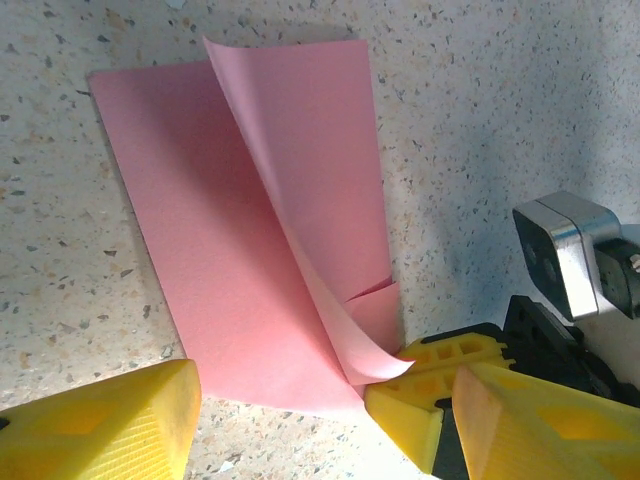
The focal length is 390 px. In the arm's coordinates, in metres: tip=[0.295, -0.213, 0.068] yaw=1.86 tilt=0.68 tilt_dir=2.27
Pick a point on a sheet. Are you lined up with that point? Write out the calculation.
Sheet: at (230, 260)
Spot straight below the gripper: (230, 308)
Error right in the image: about 0.001 m
Error up in the image: about 0.017 m
Image right, in the arm's axes = (cos(yaw), sin(yaw)) = (cos(1.86), sin(1.86)) = (-0.285, 0.958)
Image up, in the arm's axes = (-sin(yaw), cos(yaw)) = (-0.958, -0.285)
Move = error right * image right + error up * image up = 0.001 * (-0.285, 0.958) + 0.017 * (-0.958, -0.285) = (-0.017, -0.004) m
Goal = tip + move = (0.295, -0.213) + (-0.017, -0.004) = (0.278, -0.217) m
Length of the move = sqrt((-0.017)^2 + (-0.004)^2) = 0.017 m
Lined up (within 0.02 m)? 0.017 < 0.02, so yes
